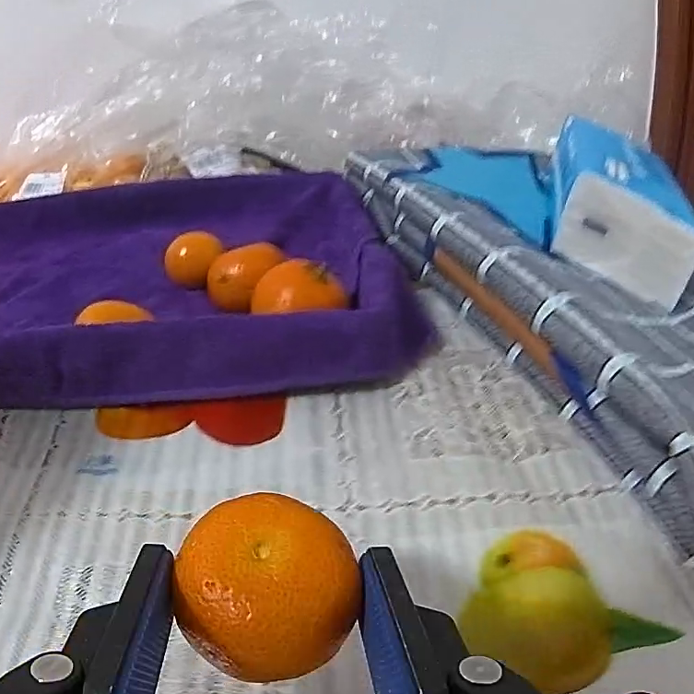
Q: The purple cloth seen at (27, 265) is where the orange seen at (267, 586) has to end up. Which way does it move, left or right? Answer in JSON.
A: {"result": "left"}
Q: Is the orange seen at (267, 586) too wide to fit in the gripper, which opens to 2 cm? Answer in JSON.
A: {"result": true}
Q: Answer up or down. In the frame, which way is the purple cloth seen at (27, 265) from the orange seen at (267, 586)? Answer in JSON.
A: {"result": "up"}
Q: The purple cloth seen at (27, 265) stays put while the orange seen at (267, 586) is moved to it. Is that move closer to the camera or farther from the camera? Answer in JSON.
A: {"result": "farther"}
